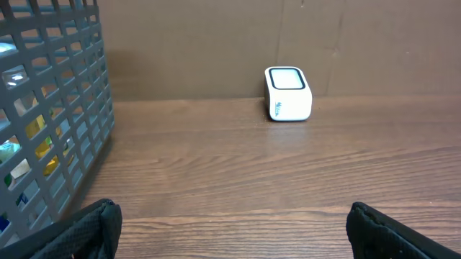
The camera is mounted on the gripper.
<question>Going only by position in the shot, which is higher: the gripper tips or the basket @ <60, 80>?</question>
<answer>The basket @ <60, 80> is higher in the shot.</answer>
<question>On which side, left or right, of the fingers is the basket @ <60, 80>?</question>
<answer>With the gripper as reference, the basket @ <60, 80> sits to the left.</answer>
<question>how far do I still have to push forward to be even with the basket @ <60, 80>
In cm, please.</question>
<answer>The approach-axis offset between the TCP and the basket @ <60, 80> is 16.8 cm.</answer>
